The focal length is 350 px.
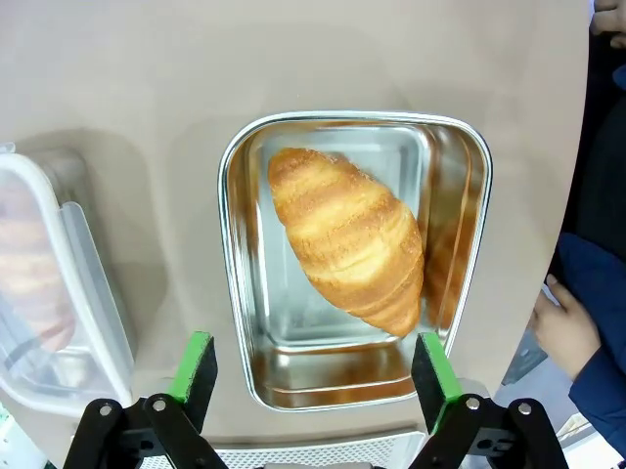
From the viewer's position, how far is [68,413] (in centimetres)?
19.8

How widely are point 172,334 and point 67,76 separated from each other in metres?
0.195

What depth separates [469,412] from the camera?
0.272 feet

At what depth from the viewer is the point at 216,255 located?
221 mm

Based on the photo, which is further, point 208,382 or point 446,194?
point 446,194

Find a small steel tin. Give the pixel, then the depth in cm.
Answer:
(235, 244), 16.6 cm

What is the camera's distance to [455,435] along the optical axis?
7.5cm

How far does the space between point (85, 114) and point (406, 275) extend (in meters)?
0.211

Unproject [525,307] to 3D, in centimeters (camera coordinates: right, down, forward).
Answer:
(19.0, 5.9, 27.5)

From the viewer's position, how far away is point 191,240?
0.705ft

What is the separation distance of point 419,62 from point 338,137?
6.6cm

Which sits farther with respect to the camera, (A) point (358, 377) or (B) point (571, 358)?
(B) point (571, 358)

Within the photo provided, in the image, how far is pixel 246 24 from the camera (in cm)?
16.2

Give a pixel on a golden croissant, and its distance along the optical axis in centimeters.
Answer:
(347,234), 17.3 centimeters

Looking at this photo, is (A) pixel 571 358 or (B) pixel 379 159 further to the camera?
(A) pixel 571 358

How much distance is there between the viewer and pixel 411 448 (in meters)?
0.355

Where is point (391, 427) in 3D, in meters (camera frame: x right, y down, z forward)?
(0.082, 0.196, 0.331)

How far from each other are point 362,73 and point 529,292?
0.230m

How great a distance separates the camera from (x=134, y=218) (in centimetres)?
20.4
